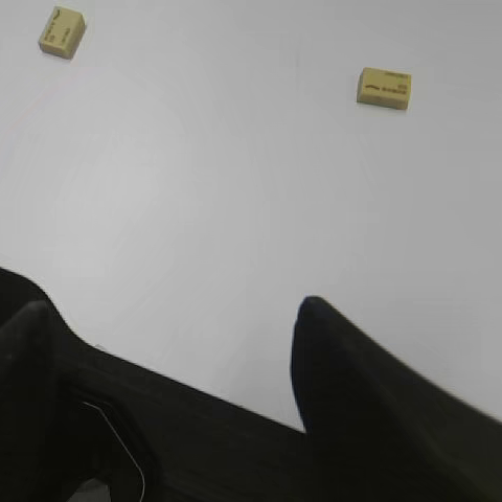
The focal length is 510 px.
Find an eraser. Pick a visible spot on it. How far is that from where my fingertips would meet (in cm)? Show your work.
Where the fingertips would meet: pixel (175, 339), depth ≈ 12.1 cm
Eraser: pixel (66, 26), depth ≈ 36.1 cm
Forward = object depth - fingertip depth = 36.1 - 12.1 = 24.0 cm
Right of the fingertips ≈ -7.9 cm
Down from the fingertips ≈ -16.9 cm
Straight-line distance = √(forward² + right² + down²) = √(24.0² + (-7.9)² + (-16.9)²) = 30.4 cm
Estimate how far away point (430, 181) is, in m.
0.333
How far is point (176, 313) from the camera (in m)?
0.312
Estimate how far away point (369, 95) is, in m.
0.343
